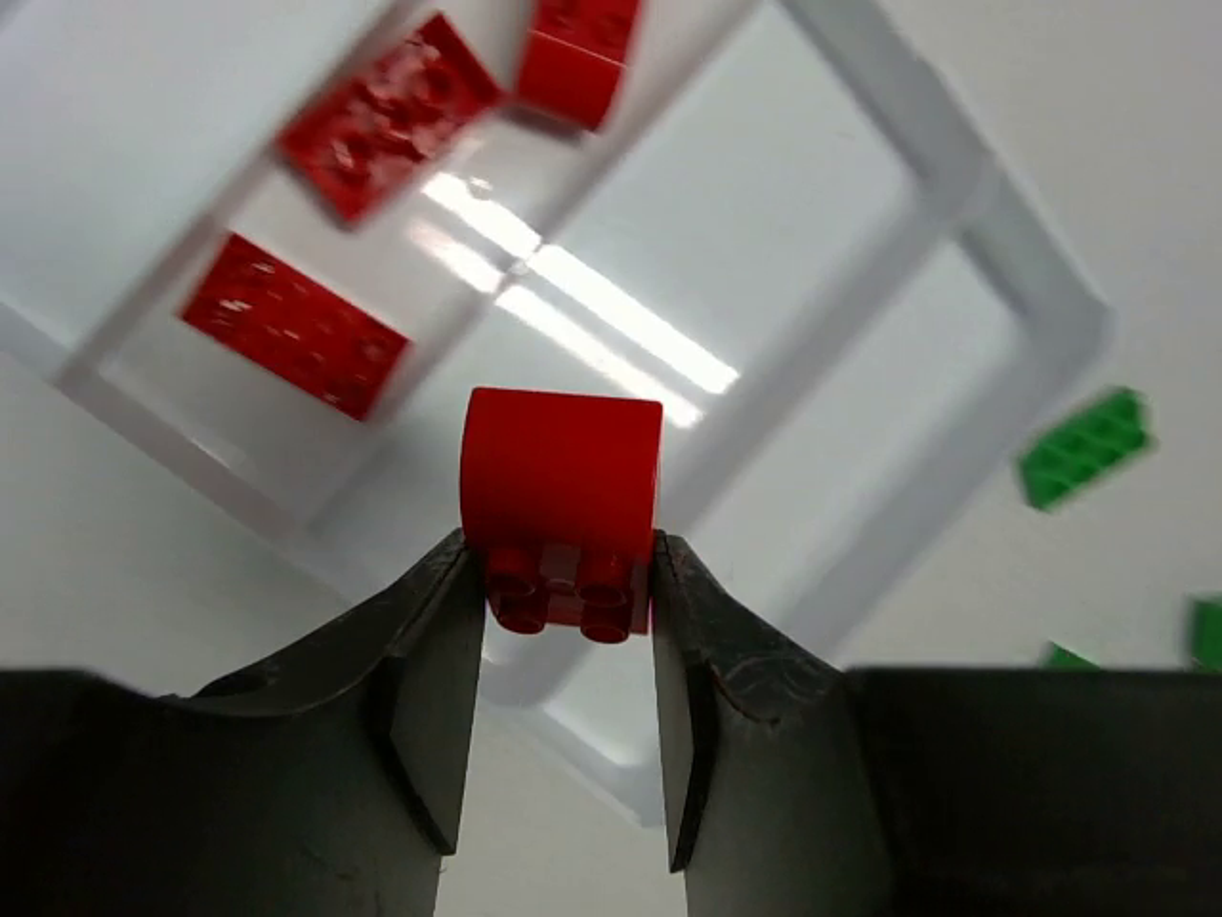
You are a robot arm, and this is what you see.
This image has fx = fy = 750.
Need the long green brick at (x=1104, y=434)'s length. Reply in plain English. Based on the photo, the length of the long green brick at (x=1104, y=434) is estimated at 6.7 centimeters.
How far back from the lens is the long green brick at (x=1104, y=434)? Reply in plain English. The z-distance from the camera to the long green brick at (x=1104, y=434) is 33.8 centimeters.
